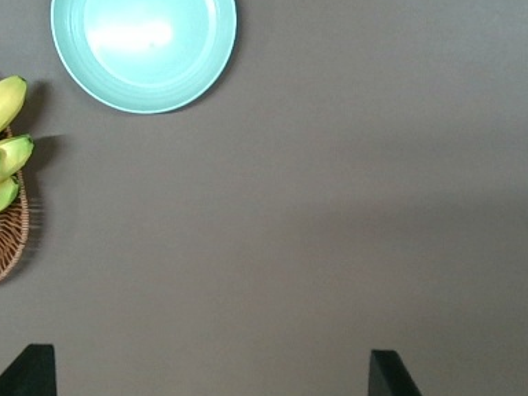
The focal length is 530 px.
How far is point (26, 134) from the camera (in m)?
0.612
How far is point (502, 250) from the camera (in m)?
0.641
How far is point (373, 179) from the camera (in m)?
0.624
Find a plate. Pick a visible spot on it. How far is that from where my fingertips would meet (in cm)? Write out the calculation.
Where the fingertips would meet: pixel (212, 379), depth ~ 16.4 cm
Plate: pixel (142, 10), depth ~ 58.3 cm
Forward = object depth - fingertip depth = 58.3 - 16.4 = 41.9 cm
Right of the fingertips ~ -10.4 cm
Down from the fingertips ~ -24.6 cm
Straight-line distance = sqrt(forward**2 + right**2 + down**2) = sqrt(41.9**2 + (-10.4)**2 + (-24.6)**2) = 49.7 cm
